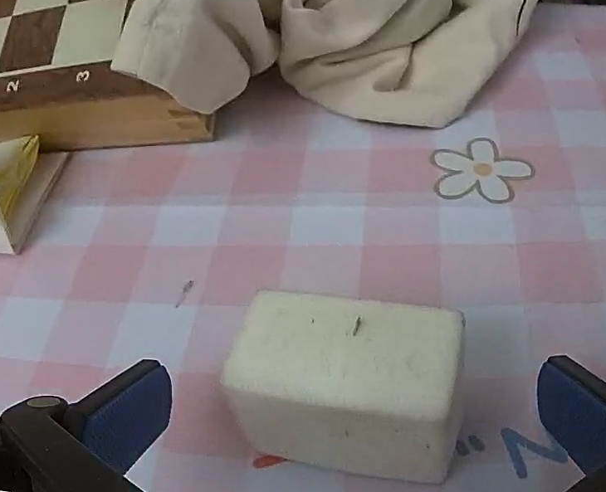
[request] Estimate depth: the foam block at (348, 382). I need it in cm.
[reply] About 13.1 centimetres.
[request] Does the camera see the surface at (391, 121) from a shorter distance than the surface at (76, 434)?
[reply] no
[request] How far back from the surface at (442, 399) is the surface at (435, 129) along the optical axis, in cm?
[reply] That's about 12.6 centimetres.
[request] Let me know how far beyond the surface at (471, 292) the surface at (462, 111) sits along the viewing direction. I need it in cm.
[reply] 5.9 centimetres.
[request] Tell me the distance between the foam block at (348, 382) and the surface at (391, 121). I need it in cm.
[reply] ~14.9 centimetres
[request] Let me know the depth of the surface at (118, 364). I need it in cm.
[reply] Approximately 19.2 centimetres.
